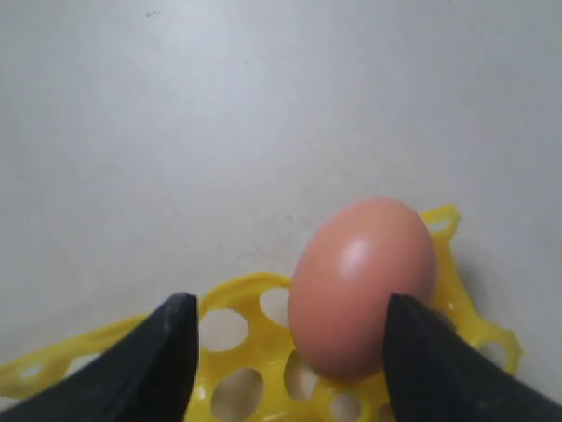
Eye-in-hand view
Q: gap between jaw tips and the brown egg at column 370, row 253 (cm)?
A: 2.9 centimetres from the fingertips.
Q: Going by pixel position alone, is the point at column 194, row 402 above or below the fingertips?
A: The point at column 194, row 402 appears below the fingertips in the frame.
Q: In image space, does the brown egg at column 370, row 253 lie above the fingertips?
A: Yes.
